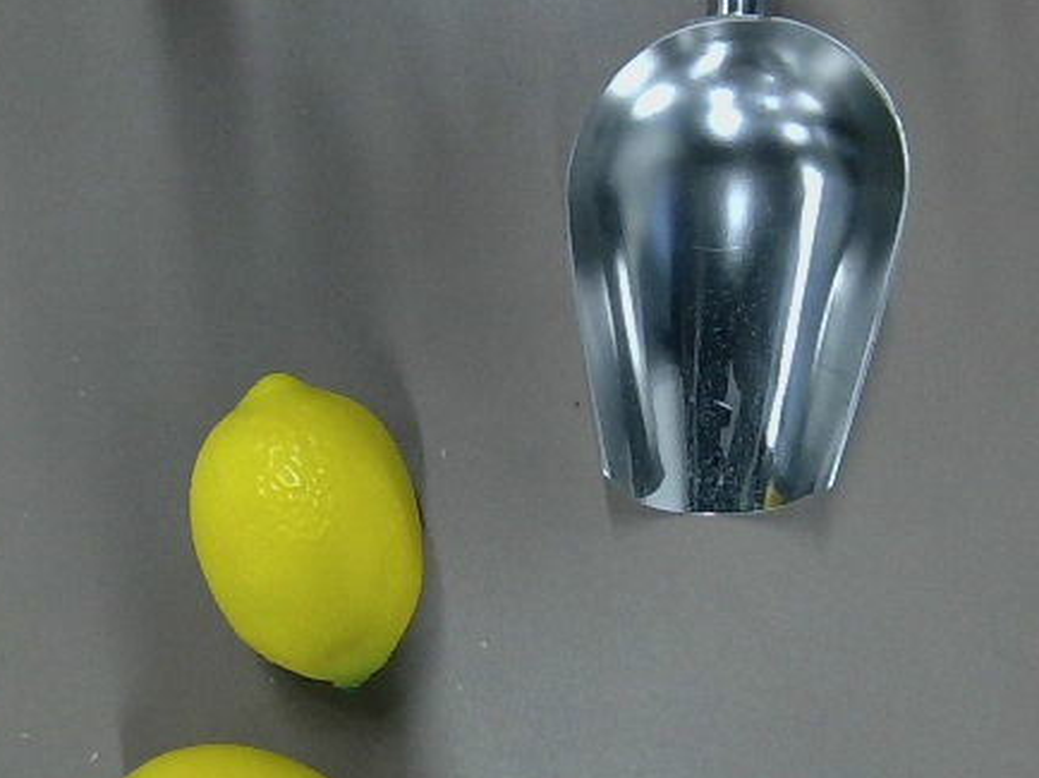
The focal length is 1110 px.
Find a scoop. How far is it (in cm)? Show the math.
Position in the image: (740, 302)
Edge pixels: (568, 180), (906, 180)
Size in pixels = 906 - 568 = 338 px
True size ≈ 9.6 cm
Distance from the camera = focal length * true size / size in pixels = 1110 * 9.6 / 338 = 31.5 cm
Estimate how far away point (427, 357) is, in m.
0.36
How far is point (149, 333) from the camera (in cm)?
36.4
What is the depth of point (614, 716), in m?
0.36
